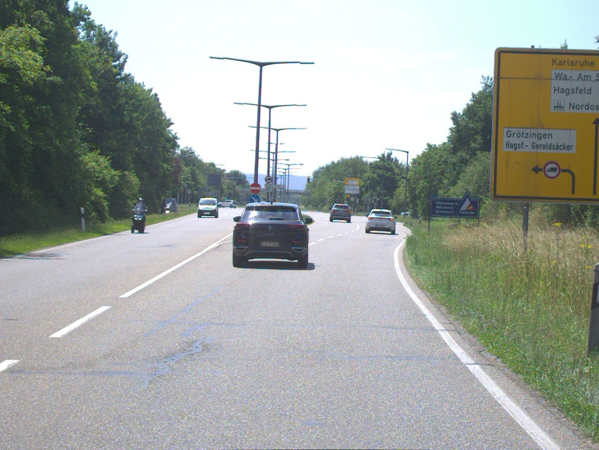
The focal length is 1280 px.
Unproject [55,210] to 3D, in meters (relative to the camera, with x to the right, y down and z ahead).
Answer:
(-12.00, -0.68, 63.17)

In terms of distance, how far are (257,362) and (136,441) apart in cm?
409

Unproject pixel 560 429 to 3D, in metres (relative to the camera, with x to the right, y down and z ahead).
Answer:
(1.81, 1.41, 8.87)

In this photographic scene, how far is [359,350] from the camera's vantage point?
1358 centimetres

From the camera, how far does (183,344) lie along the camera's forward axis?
44.9 ft

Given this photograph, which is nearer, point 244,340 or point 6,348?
point 6,348

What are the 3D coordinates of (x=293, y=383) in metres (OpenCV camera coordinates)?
(-0.05, 1.34, 10.95)

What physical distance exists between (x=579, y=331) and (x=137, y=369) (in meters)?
5.53

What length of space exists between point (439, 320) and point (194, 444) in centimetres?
951

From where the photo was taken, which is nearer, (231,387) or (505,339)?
(231,387)

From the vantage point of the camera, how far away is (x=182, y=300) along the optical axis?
19.5 meters

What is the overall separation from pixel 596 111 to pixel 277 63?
4263cm

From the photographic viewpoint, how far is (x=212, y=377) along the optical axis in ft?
37.2

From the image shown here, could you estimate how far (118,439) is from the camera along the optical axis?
8.32 m

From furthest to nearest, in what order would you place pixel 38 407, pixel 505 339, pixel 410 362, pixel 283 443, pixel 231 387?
pixel 505 339 > pixel 410 362 > pixel 231 387 > pixel 38 407 > pixel 283 443

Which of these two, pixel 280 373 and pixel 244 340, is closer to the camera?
pixel 280 373

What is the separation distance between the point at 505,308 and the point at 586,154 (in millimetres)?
9039

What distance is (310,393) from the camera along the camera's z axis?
10.3 meters

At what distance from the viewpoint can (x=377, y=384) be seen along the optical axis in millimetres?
10952

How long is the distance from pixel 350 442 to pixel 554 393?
2.61 meters

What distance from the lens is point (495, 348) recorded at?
14.0 meters

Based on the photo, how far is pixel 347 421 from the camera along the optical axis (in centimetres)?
902

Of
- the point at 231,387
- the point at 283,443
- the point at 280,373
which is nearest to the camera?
the point at 283,443
